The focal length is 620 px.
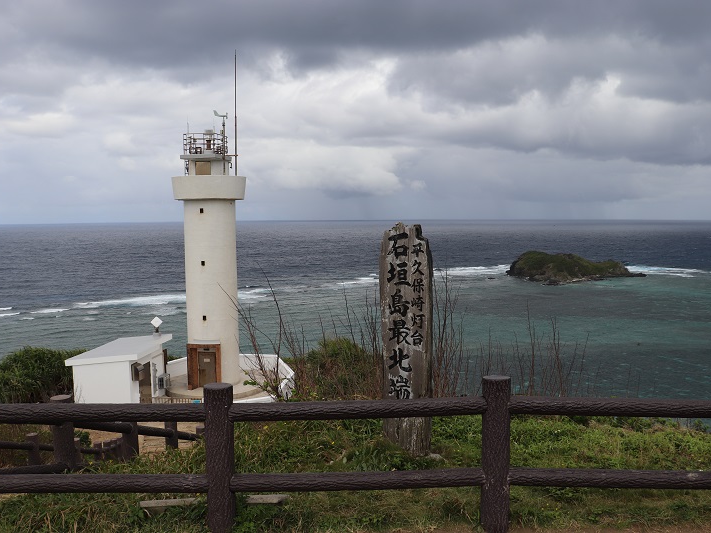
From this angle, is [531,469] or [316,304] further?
[316,304]

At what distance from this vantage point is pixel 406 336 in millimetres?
5487

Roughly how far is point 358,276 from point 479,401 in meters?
56.8

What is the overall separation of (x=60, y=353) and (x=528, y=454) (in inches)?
678

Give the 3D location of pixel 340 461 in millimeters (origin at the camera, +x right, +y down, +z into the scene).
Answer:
(-125, 1645, 5204)

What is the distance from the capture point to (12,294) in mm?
55203

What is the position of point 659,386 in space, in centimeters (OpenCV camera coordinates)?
(1080, 426, 2164)

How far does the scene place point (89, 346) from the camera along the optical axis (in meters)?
32.5

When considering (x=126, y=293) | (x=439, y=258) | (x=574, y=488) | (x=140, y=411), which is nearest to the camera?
(x=140, y=411)

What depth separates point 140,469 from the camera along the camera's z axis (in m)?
4.88

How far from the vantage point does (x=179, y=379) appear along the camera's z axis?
18614 millimetres

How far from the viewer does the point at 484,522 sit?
4.00 metres

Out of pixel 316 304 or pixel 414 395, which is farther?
pixel 316 304

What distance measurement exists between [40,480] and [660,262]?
280 feet

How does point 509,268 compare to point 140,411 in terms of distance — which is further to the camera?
point 509,268

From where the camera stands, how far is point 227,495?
3948 mm

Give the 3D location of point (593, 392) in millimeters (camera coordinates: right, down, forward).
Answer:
(7556, 4000, 19388)

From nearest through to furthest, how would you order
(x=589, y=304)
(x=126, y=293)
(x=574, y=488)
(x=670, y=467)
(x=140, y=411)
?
(x=140, y=411)
(x=574, y=488)
(x=670, y=467)
(x=589, y=304)
(x=126, y=293)

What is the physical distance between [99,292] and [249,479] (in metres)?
56.6

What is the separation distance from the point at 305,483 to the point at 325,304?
122 ft

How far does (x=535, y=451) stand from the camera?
6.09m

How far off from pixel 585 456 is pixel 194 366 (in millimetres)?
13268

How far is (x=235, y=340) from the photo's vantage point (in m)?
17.7
